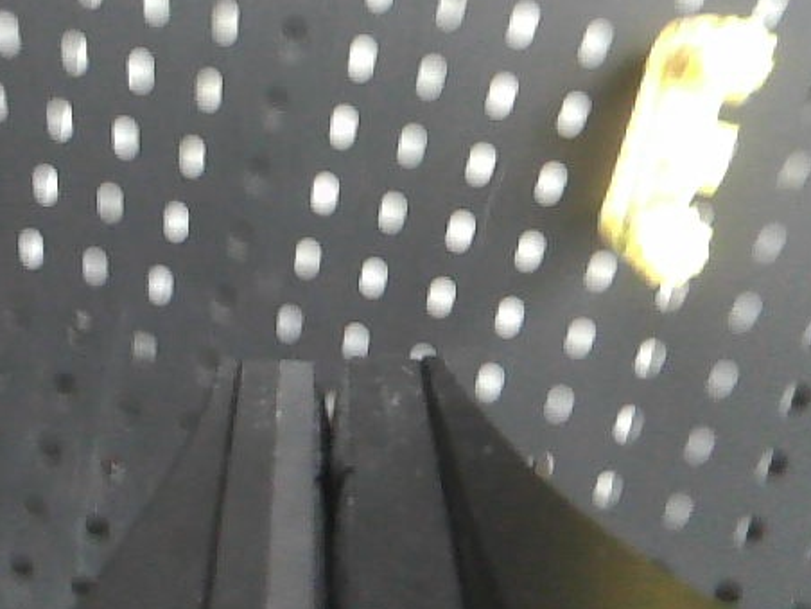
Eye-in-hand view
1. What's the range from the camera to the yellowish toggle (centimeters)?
18.9
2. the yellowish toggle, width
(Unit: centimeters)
2.4
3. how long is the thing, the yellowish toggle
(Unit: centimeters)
5.9
